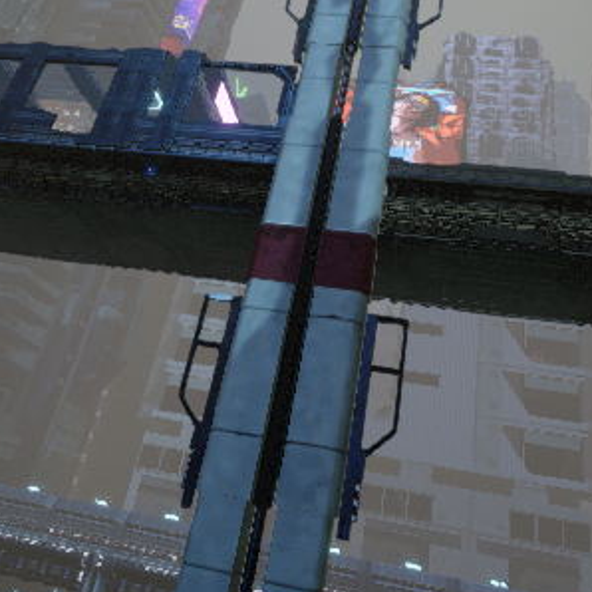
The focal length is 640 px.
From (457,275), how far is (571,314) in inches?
129

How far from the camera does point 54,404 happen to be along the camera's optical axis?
252 ft

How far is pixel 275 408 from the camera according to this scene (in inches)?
412

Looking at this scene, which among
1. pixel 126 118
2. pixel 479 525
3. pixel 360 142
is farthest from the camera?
pixel 479 525

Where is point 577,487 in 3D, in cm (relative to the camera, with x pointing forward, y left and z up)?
(7122, -2978, -1919)

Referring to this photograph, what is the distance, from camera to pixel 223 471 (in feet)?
34.2

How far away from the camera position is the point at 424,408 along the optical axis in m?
76.3

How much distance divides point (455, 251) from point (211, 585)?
25.1 feet

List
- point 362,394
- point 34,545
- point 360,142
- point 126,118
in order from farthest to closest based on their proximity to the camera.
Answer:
point 34,545, point 126,118, point 360,142, point 362,394

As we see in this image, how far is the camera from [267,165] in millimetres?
13213

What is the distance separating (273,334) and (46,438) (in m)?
72.1

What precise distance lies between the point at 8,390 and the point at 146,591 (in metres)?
43.2

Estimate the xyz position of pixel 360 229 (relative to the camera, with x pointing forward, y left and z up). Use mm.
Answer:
(11441, -1190, 1290)

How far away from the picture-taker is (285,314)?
11.1 m

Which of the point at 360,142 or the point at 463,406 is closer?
the point at 360,142

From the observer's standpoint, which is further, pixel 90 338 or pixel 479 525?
pixel 90 338

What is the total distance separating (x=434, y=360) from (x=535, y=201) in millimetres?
67188

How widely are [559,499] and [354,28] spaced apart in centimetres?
7222

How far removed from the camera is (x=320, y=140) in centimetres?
1224

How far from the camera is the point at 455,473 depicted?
76516 mm

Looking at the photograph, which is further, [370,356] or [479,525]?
[479,525]

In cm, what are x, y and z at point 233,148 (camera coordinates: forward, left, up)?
(1405, 139, 343)

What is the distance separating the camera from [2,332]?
2749 inches
